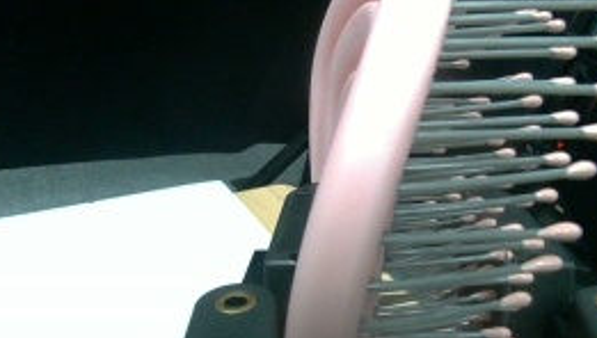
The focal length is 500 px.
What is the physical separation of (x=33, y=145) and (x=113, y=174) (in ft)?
0.693

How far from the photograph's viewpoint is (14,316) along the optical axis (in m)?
0.329

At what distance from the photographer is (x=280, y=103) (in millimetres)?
1507

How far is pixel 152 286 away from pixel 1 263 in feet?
0.334

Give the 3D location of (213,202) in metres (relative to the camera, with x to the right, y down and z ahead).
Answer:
(-0.079, 0.032, 0.482)

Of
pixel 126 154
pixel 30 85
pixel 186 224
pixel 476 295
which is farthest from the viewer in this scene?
pixel 126 154

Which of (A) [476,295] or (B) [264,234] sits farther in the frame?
(B) [264,234]

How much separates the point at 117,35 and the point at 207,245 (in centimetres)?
86.3

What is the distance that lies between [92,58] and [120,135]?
22.5 centimetres

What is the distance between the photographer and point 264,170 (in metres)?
1.518

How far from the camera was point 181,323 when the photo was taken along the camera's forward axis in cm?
35.2

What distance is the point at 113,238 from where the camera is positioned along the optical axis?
0.409 m

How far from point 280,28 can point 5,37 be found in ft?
2.024

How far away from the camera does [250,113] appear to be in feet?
4.831

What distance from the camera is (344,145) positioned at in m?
0.060

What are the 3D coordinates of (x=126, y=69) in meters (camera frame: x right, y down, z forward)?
(-0.394, -0.229, 1.210)

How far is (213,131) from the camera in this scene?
1.451m

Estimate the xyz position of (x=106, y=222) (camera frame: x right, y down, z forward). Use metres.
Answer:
(-0.157, 0.045, 0.423)

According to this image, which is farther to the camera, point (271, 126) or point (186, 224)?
point (271, 126)

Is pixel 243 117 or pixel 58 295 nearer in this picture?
pixel 58 295

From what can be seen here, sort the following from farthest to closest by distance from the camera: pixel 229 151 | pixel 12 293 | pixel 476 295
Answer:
pixel 229 151 → pixel 12 293 → pixel 476 295

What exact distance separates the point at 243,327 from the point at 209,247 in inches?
14.39

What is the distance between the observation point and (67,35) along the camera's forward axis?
109.7cm
